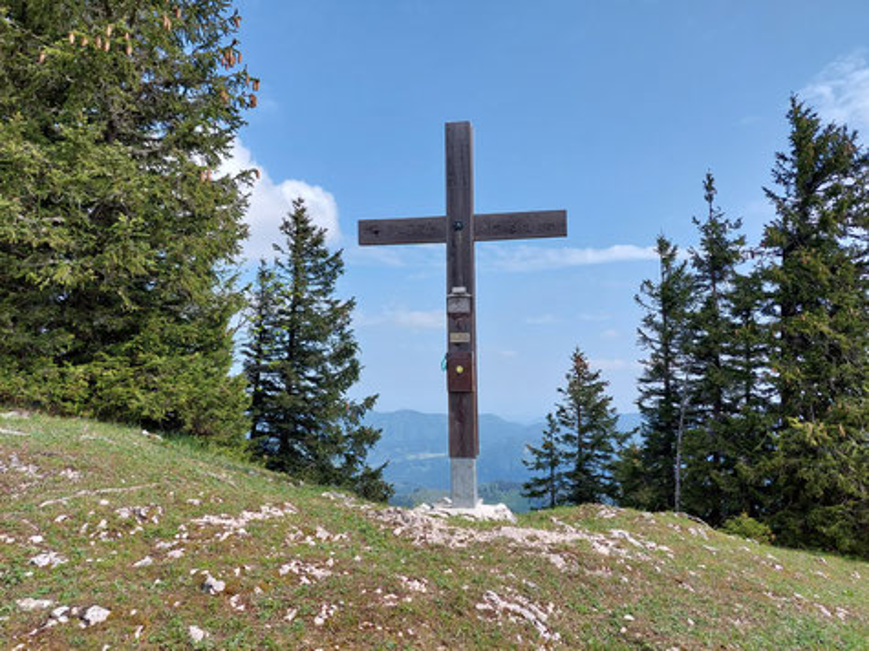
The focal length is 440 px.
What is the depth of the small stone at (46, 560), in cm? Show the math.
Endpoints: (29, 560), (65, 558)
True size: about 32.4 cm
Apparent size = sqrt((65 - 29)^2 + (560 - 558)^2) = 36 px
Depth = focal length * true size / apparent size = 440 * 32.4 / 36 = 396.0 cm
